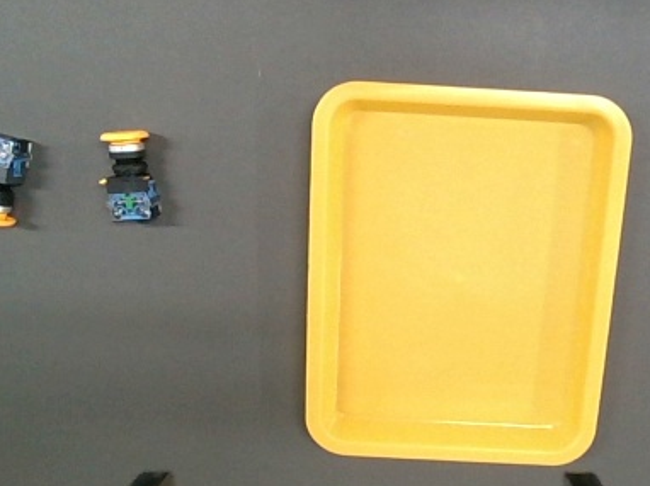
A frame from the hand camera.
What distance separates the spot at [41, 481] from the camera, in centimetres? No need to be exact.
68 centimetres.
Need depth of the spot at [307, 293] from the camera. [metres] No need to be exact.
0.61 metres.
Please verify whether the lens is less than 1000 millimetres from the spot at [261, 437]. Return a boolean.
True
